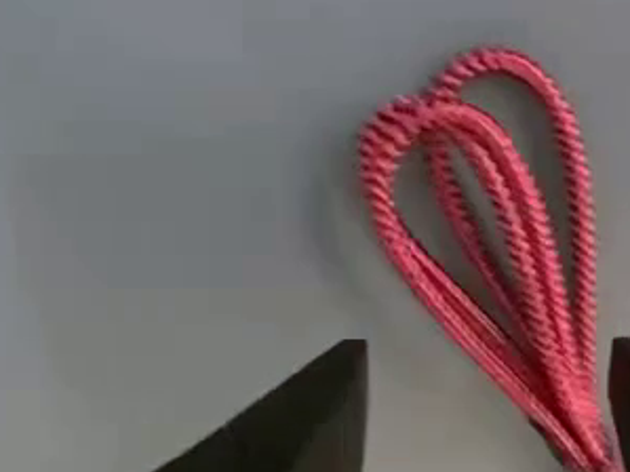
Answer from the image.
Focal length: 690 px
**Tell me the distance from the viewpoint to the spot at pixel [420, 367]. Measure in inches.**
5.1 inches from the camera.

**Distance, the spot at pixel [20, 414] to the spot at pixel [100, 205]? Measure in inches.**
Roughly 1.8 inches in a straight line.

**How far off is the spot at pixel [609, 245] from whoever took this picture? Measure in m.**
Roughly 0.120 metres from the viewpoint.

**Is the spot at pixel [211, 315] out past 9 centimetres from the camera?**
Yes

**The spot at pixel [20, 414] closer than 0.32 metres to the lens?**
Yes

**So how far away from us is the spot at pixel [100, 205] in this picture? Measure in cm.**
I'd say 12.5 centimetres.

